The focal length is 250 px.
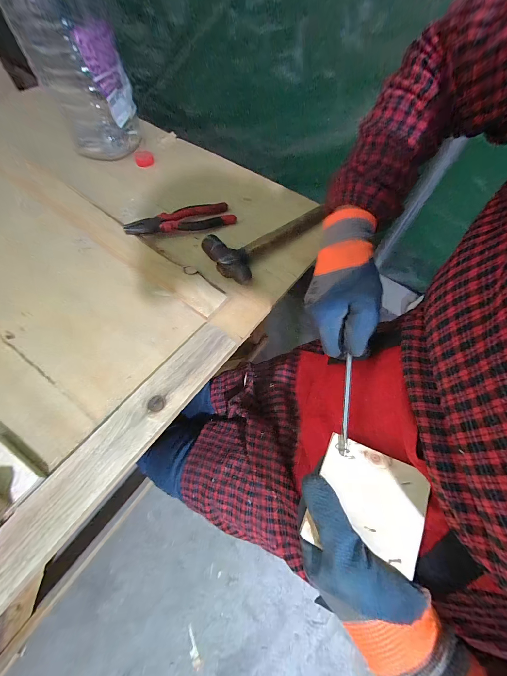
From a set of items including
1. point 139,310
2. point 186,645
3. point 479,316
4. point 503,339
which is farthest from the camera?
point 186,645

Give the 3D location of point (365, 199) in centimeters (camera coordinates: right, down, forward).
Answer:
(11.3, -14.0, 25.4)

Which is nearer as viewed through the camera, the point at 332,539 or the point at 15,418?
the point at 332,539

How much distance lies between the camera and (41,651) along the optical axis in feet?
2.164

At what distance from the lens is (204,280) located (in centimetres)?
40.1

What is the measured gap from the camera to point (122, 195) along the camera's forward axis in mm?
501

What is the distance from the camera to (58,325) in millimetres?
377

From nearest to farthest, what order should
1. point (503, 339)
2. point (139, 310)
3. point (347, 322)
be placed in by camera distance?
point (503, 339)
point (347, 322)
point (139, 310)

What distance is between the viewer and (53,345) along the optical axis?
14.17 inches

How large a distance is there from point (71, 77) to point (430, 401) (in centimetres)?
72.7

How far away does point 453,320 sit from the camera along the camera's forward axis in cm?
19.2

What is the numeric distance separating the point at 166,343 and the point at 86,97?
508 millimetres

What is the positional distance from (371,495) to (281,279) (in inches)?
12.47

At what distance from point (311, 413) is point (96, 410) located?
286 mm

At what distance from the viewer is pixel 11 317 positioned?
377mm

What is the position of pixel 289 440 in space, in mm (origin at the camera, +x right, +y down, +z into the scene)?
(55, 156, 384)

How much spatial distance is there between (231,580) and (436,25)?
3.644ft

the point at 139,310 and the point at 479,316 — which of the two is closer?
the point at 479,316

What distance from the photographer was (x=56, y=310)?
38.9 centimetres

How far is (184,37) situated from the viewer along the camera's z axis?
1.906ft

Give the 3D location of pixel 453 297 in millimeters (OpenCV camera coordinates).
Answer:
(157, -31, 198)

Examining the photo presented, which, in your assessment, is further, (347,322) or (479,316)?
(347,322)

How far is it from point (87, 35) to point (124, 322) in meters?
0.460
